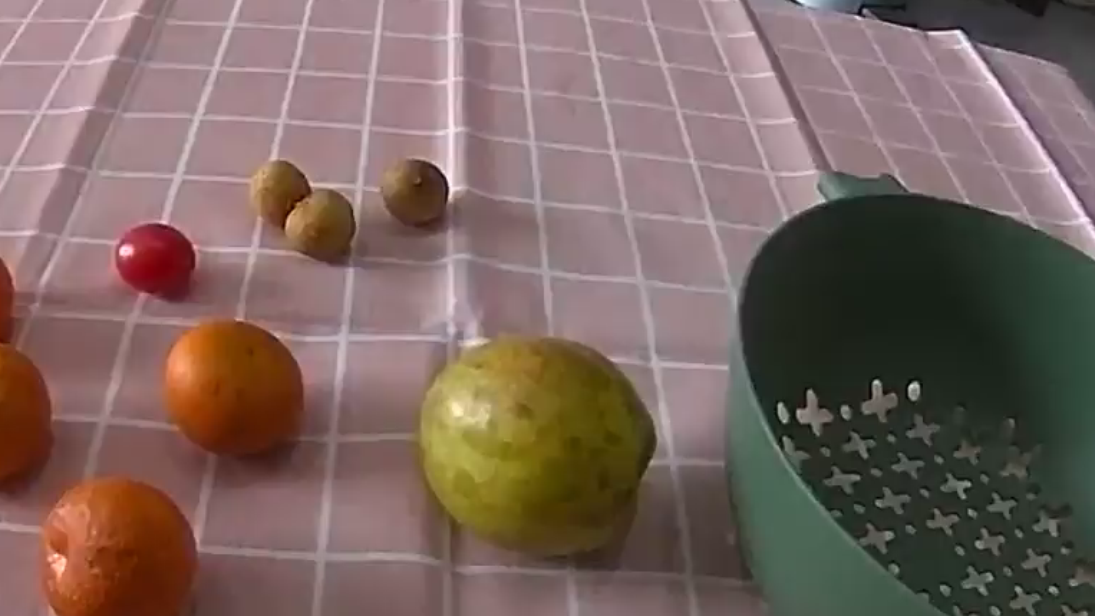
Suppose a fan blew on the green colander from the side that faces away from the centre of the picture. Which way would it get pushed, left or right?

left

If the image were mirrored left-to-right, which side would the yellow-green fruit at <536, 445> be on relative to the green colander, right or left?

right

